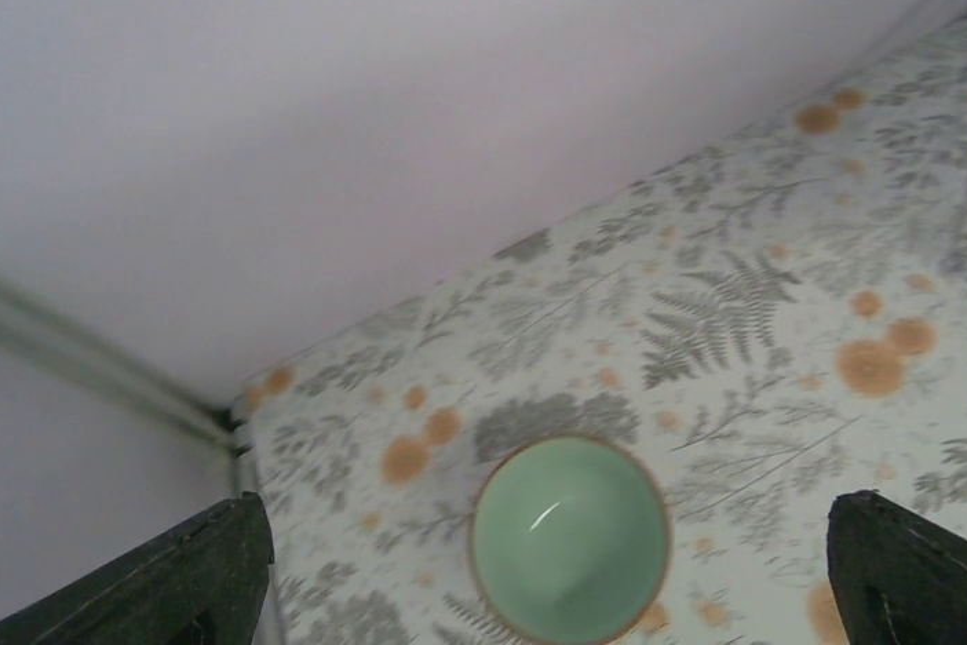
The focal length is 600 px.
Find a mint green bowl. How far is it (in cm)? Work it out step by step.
Position in the image: (569, 527)
Edge pixels: (470, 539), (668, 539)
Size in pixels = 668 - 470 = 198 px
Physical size: about 11.8 cm
Depth = focal length * physical size / size in pixels = 600 * 11.8 / 198 = 35.8 cm
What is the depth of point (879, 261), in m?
0.48
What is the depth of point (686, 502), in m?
0.42
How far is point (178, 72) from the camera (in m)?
0.34
